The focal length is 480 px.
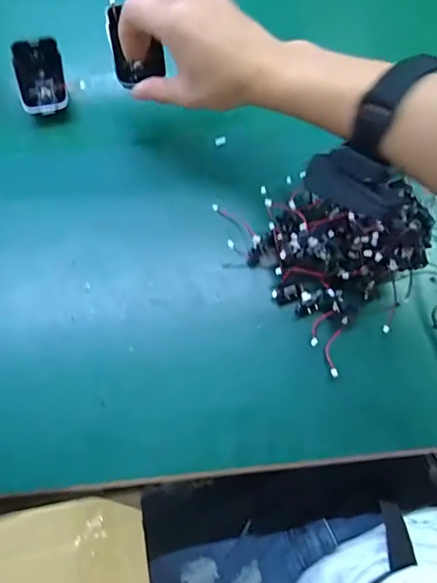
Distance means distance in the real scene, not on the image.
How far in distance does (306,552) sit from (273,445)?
146mm

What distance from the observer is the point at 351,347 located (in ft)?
1.325

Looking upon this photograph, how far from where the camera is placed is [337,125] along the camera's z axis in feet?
1.100

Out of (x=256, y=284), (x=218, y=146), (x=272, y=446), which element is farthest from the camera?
(x=218, y=146)

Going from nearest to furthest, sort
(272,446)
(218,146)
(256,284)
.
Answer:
1. (272,446)
2. (256,284)
3. (218,146)

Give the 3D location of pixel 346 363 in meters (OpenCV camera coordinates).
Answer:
(0.107, 0.061, 0.403)

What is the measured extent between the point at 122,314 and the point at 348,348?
193mm

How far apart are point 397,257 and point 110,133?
292 mm

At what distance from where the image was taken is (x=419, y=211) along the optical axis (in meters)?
0.388

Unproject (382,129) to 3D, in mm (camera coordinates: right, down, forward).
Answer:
(108, -107, 320)

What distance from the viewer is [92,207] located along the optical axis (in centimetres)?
43.4

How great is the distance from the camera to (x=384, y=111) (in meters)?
0.313

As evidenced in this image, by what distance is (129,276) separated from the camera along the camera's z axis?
0.412 meters

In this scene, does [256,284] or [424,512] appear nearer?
[256,284]

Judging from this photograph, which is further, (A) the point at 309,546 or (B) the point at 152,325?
(A) the point at 309,546

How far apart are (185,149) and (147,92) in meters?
0.075

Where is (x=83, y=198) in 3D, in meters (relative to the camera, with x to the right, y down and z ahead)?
(-0.125, -0.086, 0.438)

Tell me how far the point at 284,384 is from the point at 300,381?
0.55 inches

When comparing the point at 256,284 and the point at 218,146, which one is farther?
the point at 218,146

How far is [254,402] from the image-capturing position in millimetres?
387

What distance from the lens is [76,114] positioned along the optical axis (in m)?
0.480

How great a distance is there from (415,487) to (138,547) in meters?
0.297

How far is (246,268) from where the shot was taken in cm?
42.4
